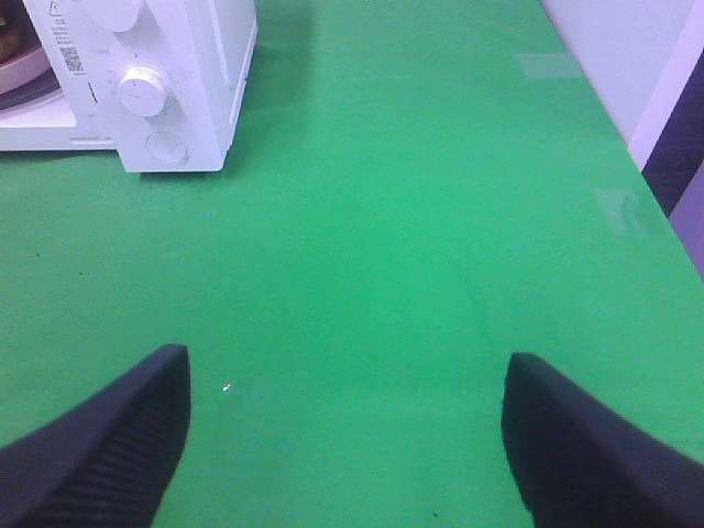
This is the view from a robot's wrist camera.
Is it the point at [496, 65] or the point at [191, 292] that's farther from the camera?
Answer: the point at [496, 65]
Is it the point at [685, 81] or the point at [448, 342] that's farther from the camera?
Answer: the point at [685, 81]
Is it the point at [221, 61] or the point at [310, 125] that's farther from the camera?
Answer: the point at [310, 125]
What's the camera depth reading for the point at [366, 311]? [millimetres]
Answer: 432 mm
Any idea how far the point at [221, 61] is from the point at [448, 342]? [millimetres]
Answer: 321 mm
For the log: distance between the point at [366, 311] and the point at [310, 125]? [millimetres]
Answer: 248 mm
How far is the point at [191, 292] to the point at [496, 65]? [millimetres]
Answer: 461 mm
